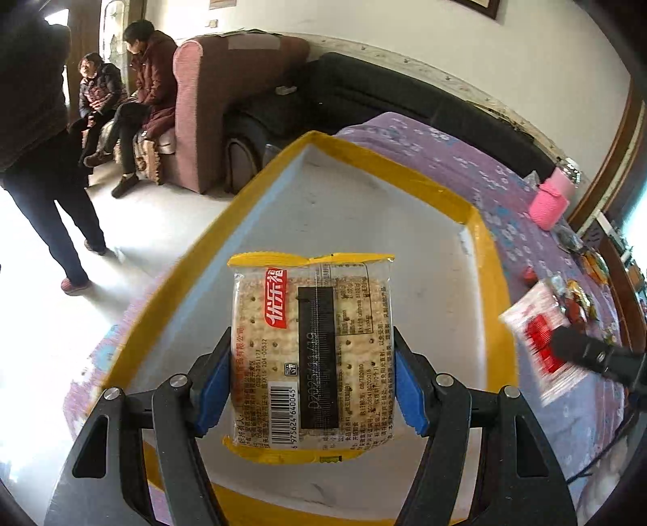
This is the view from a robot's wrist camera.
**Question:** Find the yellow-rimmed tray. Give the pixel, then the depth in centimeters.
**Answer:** (404,174), 25cm

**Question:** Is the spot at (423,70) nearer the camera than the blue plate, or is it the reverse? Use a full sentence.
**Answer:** I don't see a blue plate.

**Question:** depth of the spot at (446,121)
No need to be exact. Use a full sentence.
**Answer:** The distance between the camera and the spot at (446,121) comes out to 112cm.

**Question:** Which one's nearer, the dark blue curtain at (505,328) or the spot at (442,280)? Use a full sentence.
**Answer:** I'd need a view that shows the dark blue curtain, and this one doesn't.

